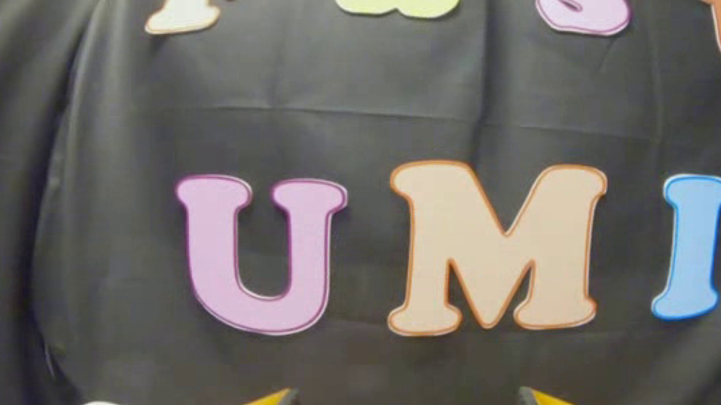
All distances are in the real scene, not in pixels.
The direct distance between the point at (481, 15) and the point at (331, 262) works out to 0.538 meters.
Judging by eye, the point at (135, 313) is 0.718 meters from the camera.
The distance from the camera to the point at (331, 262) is 0.685 meters.
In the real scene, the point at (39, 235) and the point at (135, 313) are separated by 0.306 meters, point to point.
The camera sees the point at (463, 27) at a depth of 0.683 meters.
